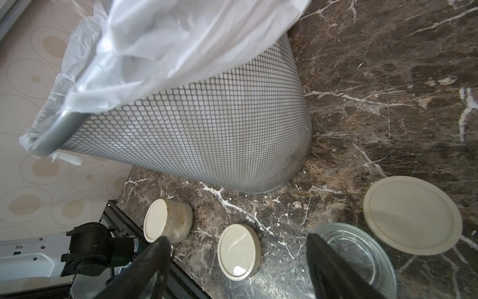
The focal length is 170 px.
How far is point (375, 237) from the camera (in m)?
0.209
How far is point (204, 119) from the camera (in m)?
0.128
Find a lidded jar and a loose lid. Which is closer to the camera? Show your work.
Lidded jar: at (167, 219), depth ≈ 32.9 cm
Loose lid: at (410, 211), depth ≈ 18.9 cm
Compare the depths: 18.9 < 32.9
Answer: loose lid
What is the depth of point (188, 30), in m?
0.068
